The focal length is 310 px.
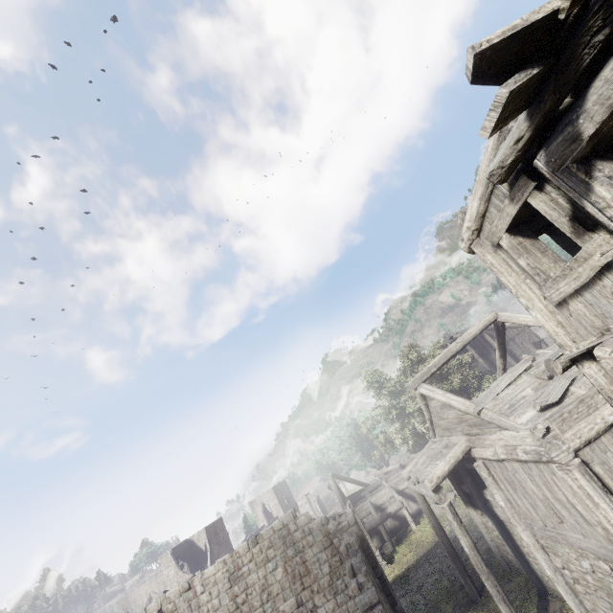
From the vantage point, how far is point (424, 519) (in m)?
24.5

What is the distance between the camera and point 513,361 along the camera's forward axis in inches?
1176

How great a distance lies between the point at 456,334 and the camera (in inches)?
1282

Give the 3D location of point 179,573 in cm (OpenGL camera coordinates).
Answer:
(-1526, -3207, -3684)

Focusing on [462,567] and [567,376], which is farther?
[462,567]

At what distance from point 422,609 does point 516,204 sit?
20280mm

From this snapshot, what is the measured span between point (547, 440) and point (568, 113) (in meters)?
7.72

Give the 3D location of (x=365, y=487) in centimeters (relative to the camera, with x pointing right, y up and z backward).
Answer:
(634, -1942, -3297)

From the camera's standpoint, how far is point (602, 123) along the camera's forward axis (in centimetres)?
310

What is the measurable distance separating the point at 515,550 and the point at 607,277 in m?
13.4

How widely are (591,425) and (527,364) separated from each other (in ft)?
9.19

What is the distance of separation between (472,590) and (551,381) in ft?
37.0

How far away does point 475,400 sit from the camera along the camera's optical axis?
10164 millimetres

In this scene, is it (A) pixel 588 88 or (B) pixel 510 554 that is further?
(B) pixel 510 554

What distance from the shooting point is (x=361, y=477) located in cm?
6944

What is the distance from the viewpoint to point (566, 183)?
366cm

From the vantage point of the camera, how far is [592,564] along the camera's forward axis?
8281mm

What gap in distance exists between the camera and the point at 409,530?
24.5 m

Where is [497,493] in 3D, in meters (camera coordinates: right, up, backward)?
(6.90, -6.76, -11.07)

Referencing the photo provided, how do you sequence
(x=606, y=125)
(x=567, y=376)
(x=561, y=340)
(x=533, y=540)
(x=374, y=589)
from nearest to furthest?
(x=606, y=125) → (x=561, y=340) → (x=567, y=376) → (x=533, y=540) → (x=374, y=589)

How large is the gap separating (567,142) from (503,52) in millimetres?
1315

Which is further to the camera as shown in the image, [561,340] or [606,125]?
[561,340]

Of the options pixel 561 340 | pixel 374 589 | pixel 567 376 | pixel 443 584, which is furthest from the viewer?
pixel 443 584
